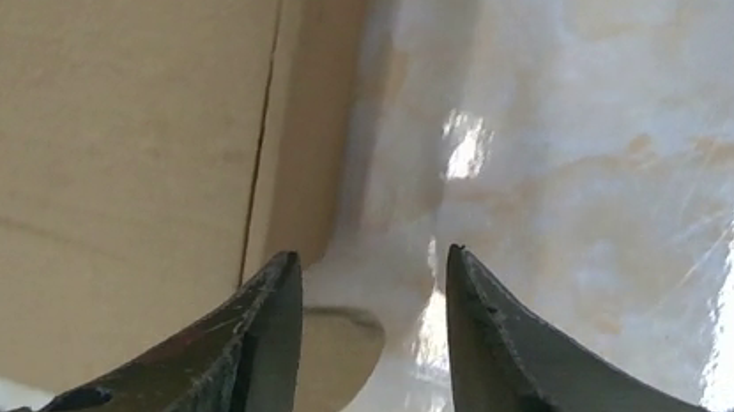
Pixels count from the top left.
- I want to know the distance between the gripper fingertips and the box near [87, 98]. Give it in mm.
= 93
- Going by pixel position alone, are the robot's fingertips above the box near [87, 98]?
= no
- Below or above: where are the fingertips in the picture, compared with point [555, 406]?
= above
